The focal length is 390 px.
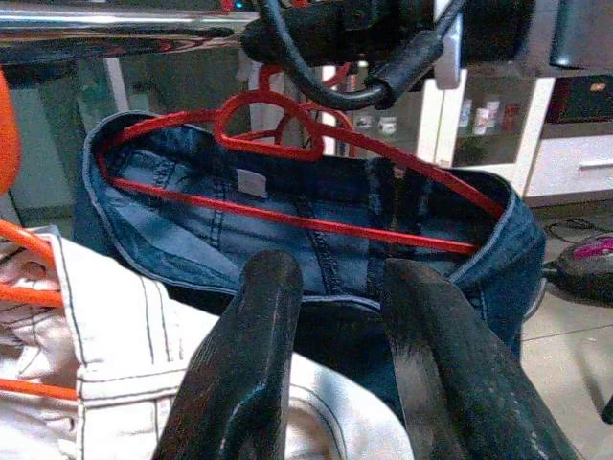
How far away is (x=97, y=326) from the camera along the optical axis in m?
0.144

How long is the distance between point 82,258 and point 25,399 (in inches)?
2.67

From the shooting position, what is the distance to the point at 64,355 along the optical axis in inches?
6.15

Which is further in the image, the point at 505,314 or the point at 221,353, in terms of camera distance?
the point at 505,314

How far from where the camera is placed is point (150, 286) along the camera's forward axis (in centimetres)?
15.6

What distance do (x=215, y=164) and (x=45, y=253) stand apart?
150 mm

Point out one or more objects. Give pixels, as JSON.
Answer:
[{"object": "red hanger", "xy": [272, 149]}]

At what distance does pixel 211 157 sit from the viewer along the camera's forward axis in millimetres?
281

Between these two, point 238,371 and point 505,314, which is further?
point 505,314

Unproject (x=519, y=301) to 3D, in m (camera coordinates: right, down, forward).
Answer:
(0.121, 0.042, 0.226)

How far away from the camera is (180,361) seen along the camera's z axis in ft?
0.511

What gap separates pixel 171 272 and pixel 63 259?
9.4 cm

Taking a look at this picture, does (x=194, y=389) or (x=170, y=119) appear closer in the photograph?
(x=194, y=389)

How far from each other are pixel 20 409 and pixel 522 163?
1.269 meters

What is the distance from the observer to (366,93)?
13.6 centimetres

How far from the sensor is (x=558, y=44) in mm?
170

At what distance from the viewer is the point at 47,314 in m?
0.152

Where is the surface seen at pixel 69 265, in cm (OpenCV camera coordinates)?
(-9.0, 1.4, 14.5)
